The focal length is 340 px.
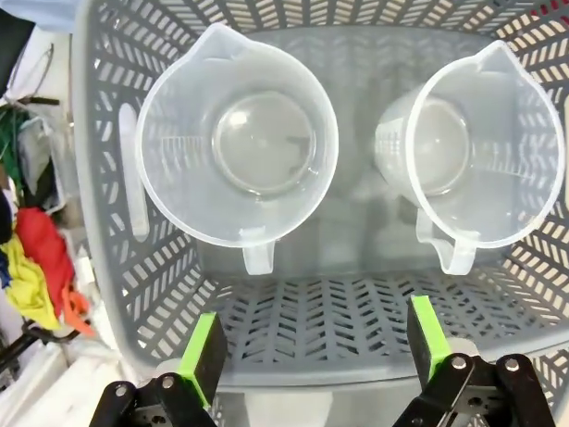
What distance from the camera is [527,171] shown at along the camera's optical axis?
16.3cm

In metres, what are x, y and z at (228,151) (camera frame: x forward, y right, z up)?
(0.257, -0.043, 0.048)

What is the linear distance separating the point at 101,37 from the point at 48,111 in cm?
137.1

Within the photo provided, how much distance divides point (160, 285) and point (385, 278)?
0.560 feet

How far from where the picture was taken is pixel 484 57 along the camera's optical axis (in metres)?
0.13

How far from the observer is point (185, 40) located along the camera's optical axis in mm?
232

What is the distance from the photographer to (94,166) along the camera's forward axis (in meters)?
0.15

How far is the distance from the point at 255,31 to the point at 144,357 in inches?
9.55

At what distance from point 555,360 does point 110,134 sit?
0.34 m

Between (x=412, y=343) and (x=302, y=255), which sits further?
(x=302, y=255)

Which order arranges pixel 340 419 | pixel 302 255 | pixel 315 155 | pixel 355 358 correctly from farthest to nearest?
1. pixel 340 419
2. pixel 302 255
3. pixel 315 155
4. pixel 355 358

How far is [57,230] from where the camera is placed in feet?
3.68

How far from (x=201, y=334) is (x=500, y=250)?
0.27 meters

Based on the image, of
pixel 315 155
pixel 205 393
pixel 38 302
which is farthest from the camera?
pixel 38 302

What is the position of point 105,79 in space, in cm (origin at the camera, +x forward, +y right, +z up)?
(15.5, -9.7, 7.4)

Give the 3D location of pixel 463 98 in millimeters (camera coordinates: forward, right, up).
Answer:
(210, 130, 84)

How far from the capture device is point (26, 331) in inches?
48.14

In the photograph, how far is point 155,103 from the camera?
0.483ft

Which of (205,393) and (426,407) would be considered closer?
(426,407)

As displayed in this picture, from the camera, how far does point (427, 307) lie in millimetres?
122

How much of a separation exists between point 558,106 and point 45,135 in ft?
4.74

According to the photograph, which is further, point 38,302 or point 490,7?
point 38,302

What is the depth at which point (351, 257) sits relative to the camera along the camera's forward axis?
0.27 m
